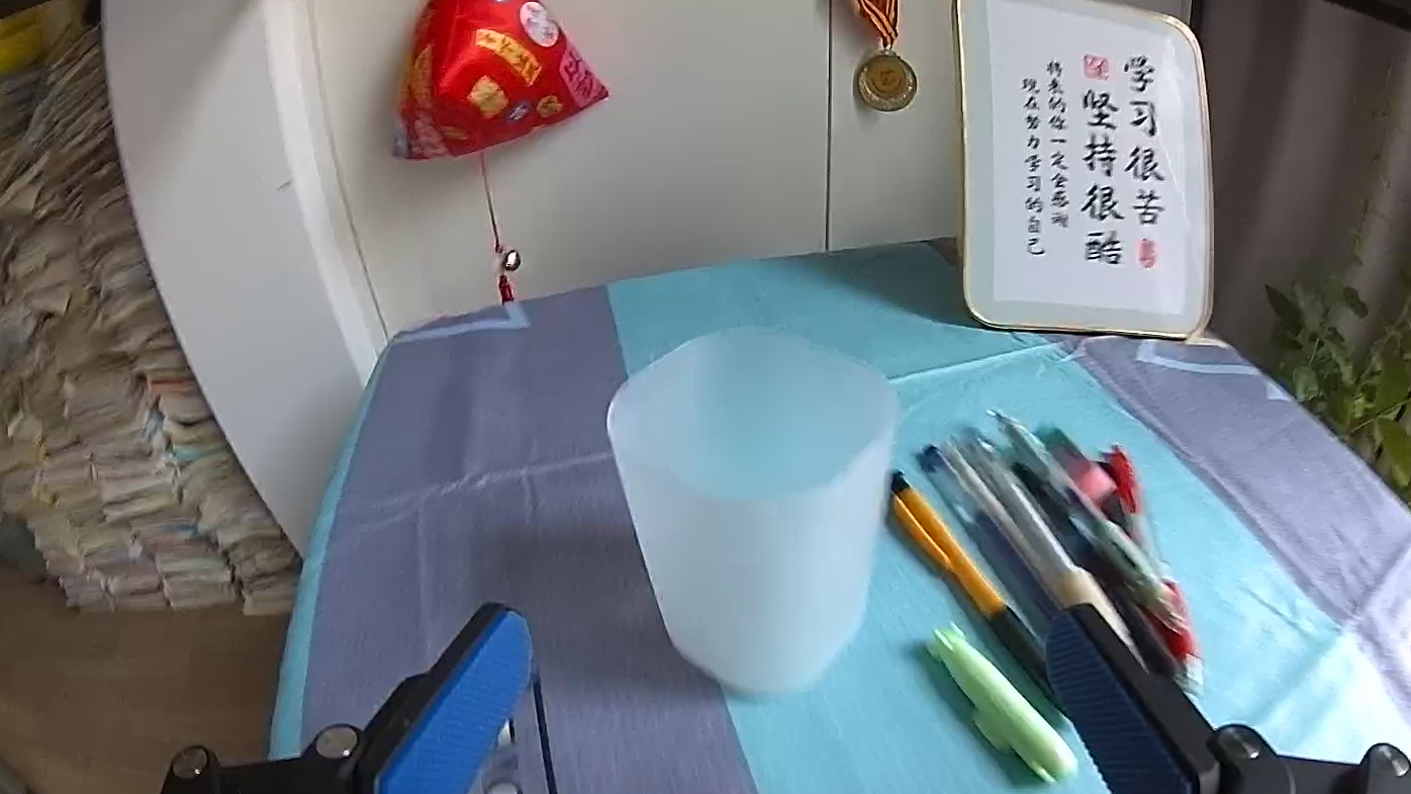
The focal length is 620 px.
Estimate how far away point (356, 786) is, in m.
0.055
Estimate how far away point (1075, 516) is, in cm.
23.8
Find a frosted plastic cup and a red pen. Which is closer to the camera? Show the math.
Frosted plastic cup: pixel (768, 549), depth ~ 14.6 cm
Red pen: pixel (1178, 636), depth ~ 19.0 cm
Depths: 14.6 < 19.0
Answer: frosted plastic cup
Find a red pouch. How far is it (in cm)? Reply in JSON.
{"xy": [492, 70], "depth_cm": 35.7}
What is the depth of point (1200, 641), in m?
0.198
